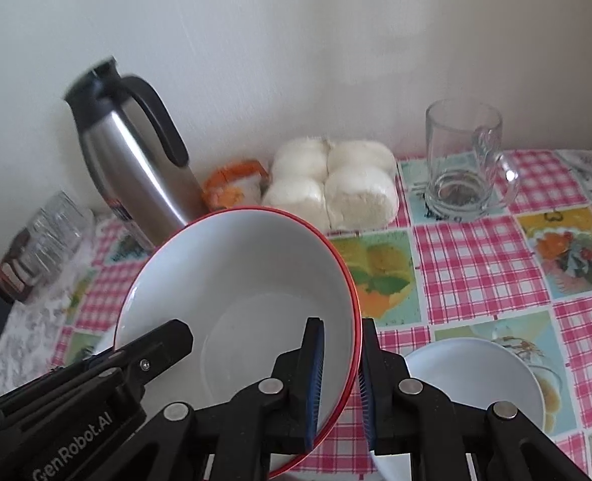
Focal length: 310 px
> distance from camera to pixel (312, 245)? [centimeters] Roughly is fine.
12 centimeters
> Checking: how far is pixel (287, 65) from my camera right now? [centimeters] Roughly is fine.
38 centimeters
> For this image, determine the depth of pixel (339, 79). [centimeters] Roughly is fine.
38 centimeters
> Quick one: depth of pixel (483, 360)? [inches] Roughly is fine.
7 inches
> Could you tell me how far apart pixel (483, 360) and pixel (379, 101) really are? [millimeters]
359 millimeters
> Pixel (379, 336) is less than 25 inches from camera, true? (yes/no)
yes
